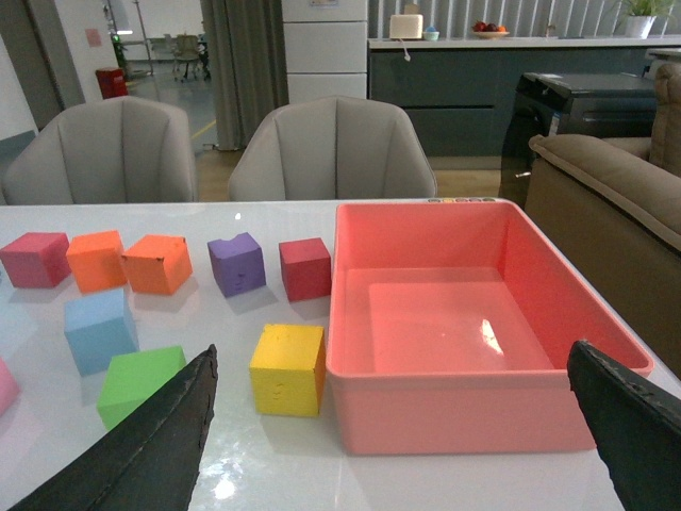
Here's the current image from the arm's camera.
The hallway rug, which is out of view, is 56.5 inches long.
**How far is point <363, 261> located from point <480, 228>? A rough figure will do.**
about 17 centimeters

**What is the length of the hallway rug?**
The hallway rug is 56.5 inches long.

**What depth does the camera see the pink bin at <479, 410> at? A rough figure will do.**
about 33 centimeters

**What depth would a depth sensor at the camera report for point <363, 261>? A rough figure will do.**
about 63 centimeters

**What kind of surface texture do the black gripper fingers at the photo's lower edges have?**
Fine ridges

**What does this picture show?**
A robot gripper's view of a white table with colorful blocks and an empty pinkish-red bin, with grey chairs, a brown couch and a kitchen counter behind it.

**is point <363, 367> closer than 20 centimeters to the camera**
no

